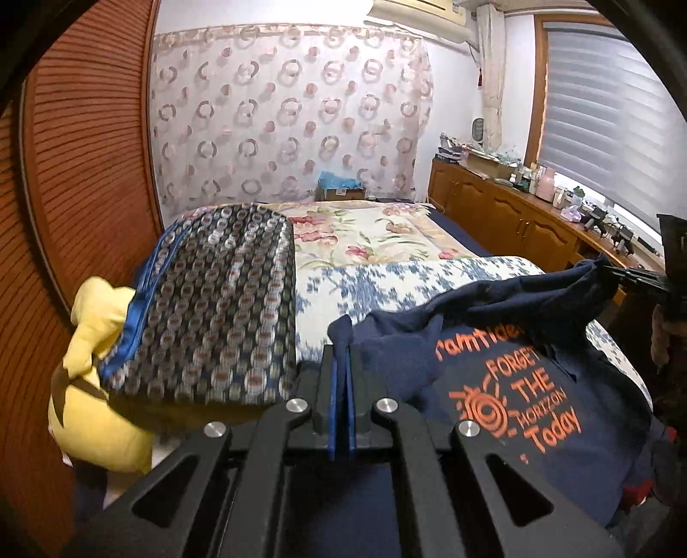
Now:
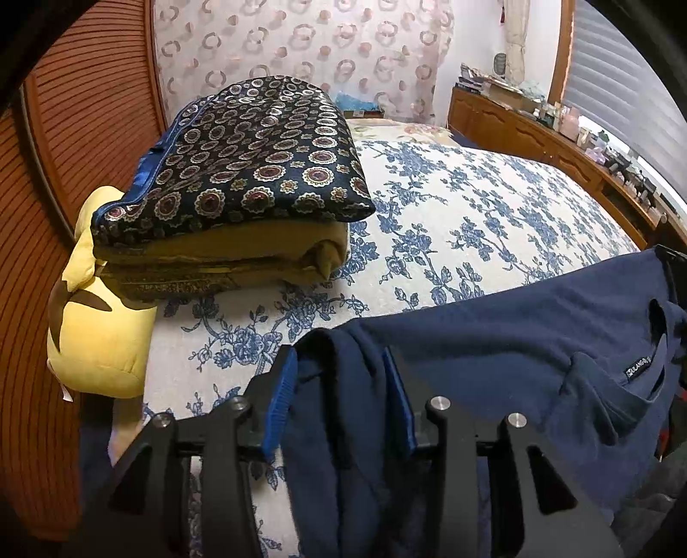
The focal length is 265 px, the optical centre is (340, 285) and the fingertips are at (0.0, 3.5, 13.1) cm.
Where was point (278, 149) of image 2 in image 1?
[229, 341]
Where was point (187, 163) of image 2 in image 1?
[165, 326]
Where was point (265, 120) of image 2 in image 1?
[225, 286]
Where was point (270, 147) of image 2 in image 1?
[225, 335]
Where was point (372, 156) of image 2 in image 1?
[328, 291]
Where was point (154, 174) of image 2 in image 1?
[140, 331]
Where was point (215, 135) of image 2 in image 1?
[186, 293]
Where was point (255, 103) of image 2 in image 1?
[221, 248]
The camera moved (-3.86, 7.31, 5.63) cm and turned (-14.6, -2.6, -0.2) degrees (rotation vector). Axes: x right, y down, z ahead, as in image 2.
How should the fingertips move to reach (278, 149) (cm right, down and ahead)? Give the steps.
In image 1: (229, 341)
Lens distortion: too large to triangulate
Depth ~ 13.6 cm
Right of the camera ~ -3.6 cm
Down from the camera ~ -7.9 cm
From the fingertips = (right, down, depth) - fingertips = (-3.6, -7.9, 13.6) - (0.0, 3.5, 13.1) = (-3.6, -11.4, 0.5) cm
Would the fingertips close on that exact spot? no
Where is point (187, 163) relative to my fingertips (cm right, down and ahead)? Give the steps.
In image 1: (165, 326)
Lens distortion: too large to triangulate
Depth ~ 15.3 cm
Right of the camera ~ -11.1 cm
Down from the camera ~ -8.8 cm
From the fingertips = (right, down, depth) - fingertips = (-11.1, -8.8, 15.3) - (0.0, 3.5, 13.1) = (-11.1, -12.3, 2.2) cm
Would the fingertips close on that exact spot? no
